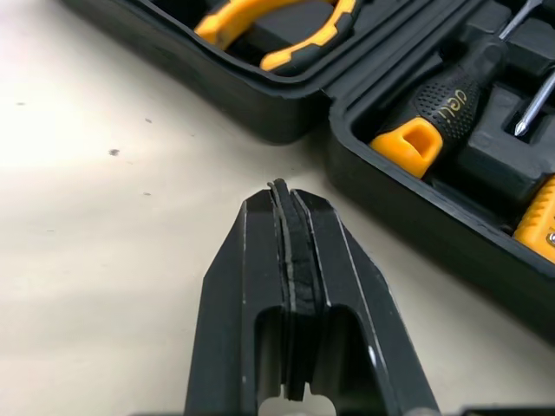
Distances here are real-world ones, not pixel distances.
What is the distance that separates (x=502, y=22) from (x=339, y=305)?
0.179 meters

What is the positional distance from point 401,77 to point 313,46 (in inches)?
1.54

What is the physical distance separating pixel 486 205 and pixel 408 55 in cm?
7.1

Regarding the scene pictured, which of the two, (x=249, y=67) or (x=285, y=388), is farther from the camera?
(x=249, y=67)

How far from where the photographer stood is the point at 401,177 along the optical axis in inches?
4.32

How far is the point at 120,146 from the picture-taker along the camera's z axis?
5.95 inches

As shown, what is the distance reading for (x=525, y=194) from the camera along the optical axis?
12.0 cm

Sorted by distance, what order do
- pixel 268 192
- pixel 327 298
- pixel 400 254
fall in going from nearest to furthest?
pixel 327 298 < pixel 268 192 < pixel 400 254

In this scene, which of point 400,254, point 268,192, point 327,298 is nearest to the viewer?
point 327,298

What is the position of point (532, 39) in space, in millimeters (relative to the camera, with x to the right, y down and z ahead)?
(118, -78, 157)

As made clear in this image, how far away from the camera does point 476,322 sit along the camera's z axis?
0.360 feet

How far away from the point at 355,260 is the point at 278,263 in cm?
1.5

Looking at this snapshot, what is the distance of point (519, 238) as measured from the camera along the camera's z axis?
111 mm

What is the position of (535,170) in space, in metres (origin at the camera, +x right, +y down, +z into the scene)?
(0.093, -0.013, 0.122)

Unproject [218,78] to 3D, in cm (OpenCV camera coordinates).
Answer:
(-2.4, -5.2, 13.8)

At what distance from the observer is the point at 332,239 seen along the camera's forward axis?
6.7 cm

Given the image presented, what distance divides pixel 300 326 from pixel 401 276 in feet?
0.238

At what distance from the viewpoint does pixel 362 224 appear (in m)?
0.130

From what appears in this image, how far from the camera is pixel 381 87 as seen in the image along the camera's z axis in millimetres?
135

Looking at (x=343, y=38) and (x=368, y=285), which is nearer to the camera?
(x=368, y=285)

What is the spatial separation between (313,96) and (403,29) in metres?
0.063

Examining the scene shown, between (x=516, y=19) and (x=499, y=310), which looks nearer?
(x=499, y=310)

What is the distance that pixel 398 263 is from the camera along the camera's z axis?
0.121 metres
